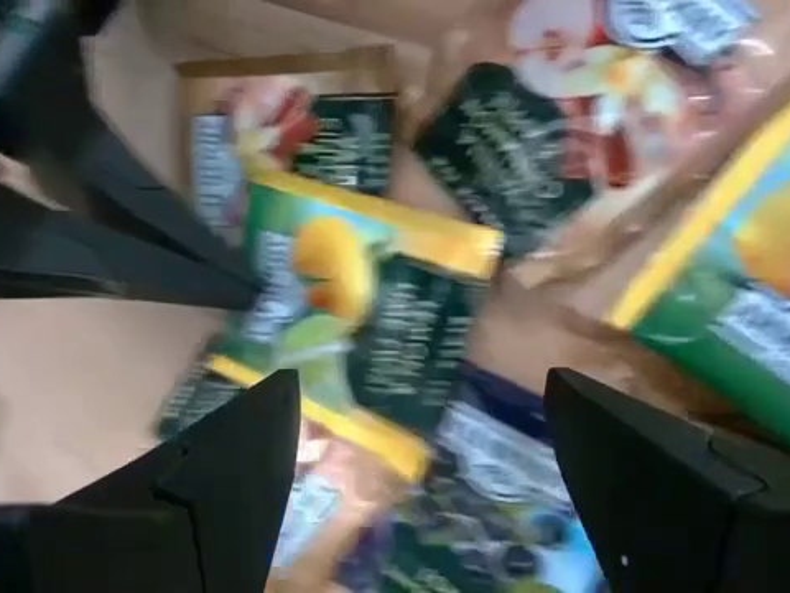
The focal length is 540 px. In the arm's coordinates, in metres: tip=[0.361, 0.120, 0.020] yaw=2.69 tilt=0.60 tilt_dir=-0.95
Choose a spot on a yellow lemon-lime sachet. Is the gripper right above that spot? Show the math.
Yellow lemon-lime sachet: pixel (761, 298)
Going straight down, the gripper lands at: (477, 366)
Error right in the image: about 0.056 m
Error up in the image: about 0.018 m
Image right, in the arm's axes = (cos(yaw), sin(yaw)) = (cos(2.69), sin(2.69)) = (-0.900, 0.436)
Image up, in the arm's axes = (-sin(yaw), cos(yaw)) = (-0.436, -0.900)
Move = error right * image right + error up * image up = 0.056 * (-0.900, 0.436) + 0.018 * (-0.436, -0.900) = (-0.058, 0.008) m
Goal = tip + move = (0.361, 0.120) + (-0.058, 0.008) = (0.303, 0.128) m
Length of the move = sqrt((-0.058)^2 + 0.008^2) = 0.059 m
Lined up (within 0.02 m)? 0.059 >= 0.02, so no
